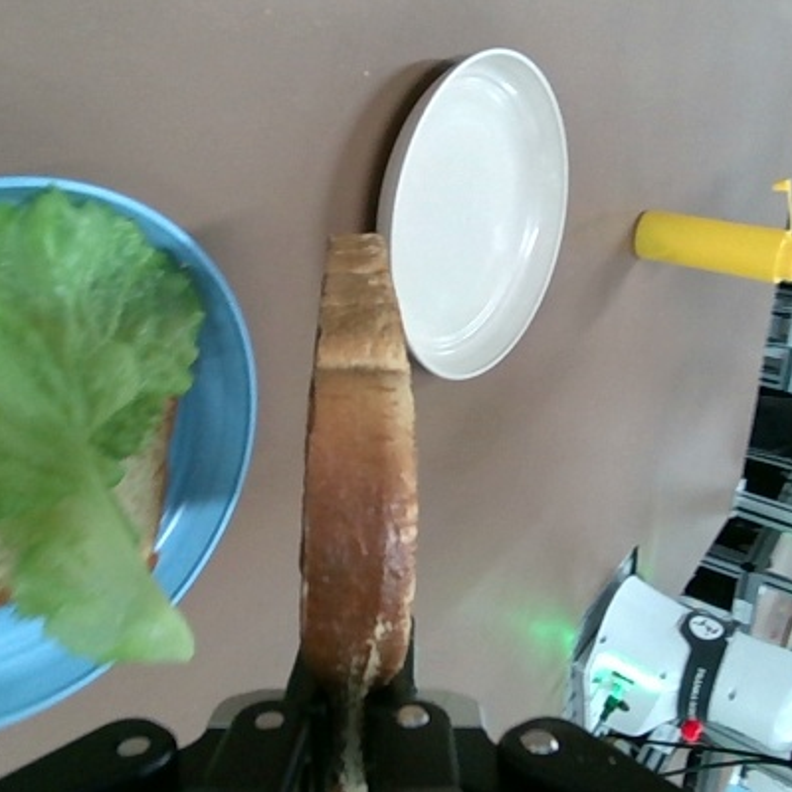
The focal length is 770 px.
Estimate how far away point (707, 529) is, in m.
1.391
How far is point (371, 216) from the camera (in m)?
0.420
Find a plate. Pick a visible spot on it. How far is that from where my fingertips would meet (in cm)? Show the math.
Where the fingertips would meet: pixel (358, 659), depth: about 16.4 cm
Plate: pixel (472, 206), depth: about 48.7 cm
Forward = object depth - fingertip depth = 48.7 - 16.4 = 32.3 cm
Right of the fingertips: about 5.2 cm
Down from the fingertips: about -16.5 cm
Straight-line distance = sqrt(forward^2 + right^2 + down^2) = sqrt(32.3^2 + 5.2^2 + (-16.5)^2) = 36.6 cm
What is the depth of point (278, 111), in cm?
35.1
